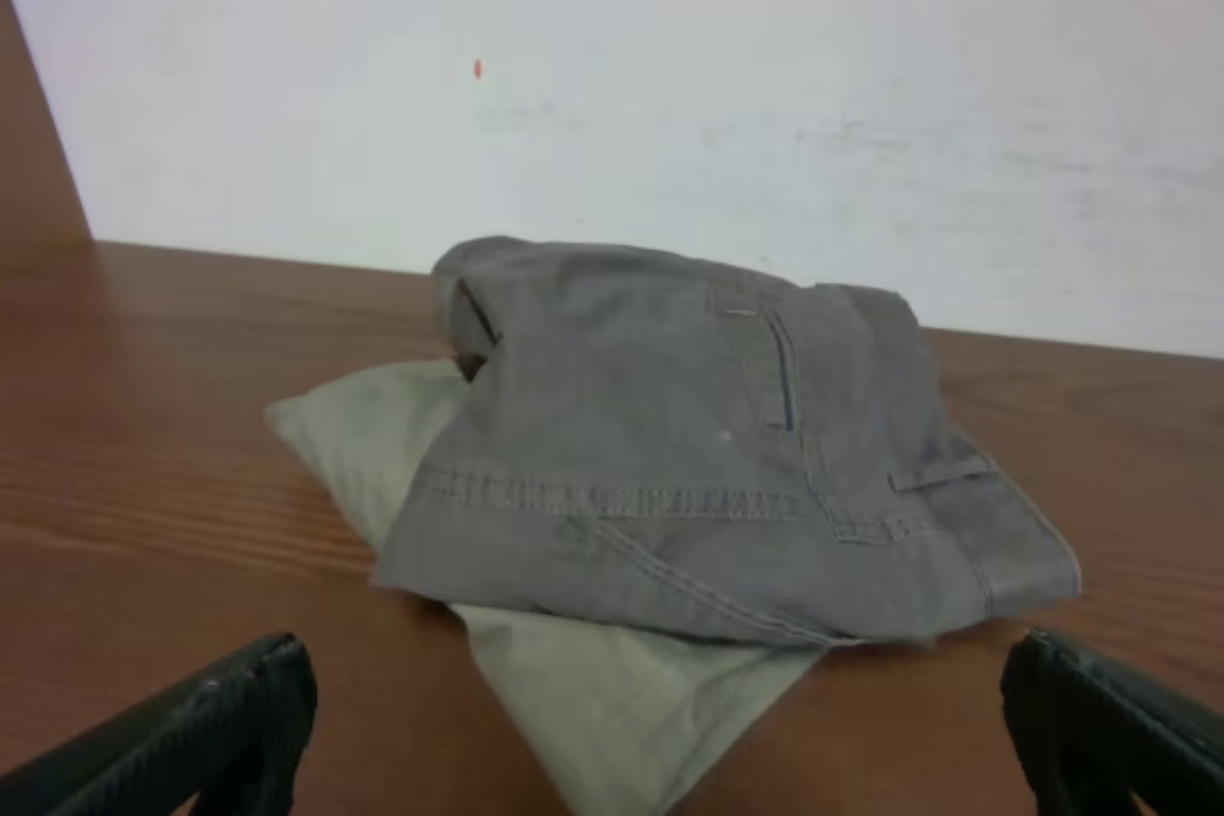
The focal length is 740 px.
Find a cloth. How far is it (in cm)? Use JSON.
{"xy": [699, 477], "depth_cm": 25.7}
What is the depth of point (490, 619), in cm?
25.4
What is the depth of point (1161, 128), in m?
0.519
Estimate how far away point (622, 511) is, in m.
0.250
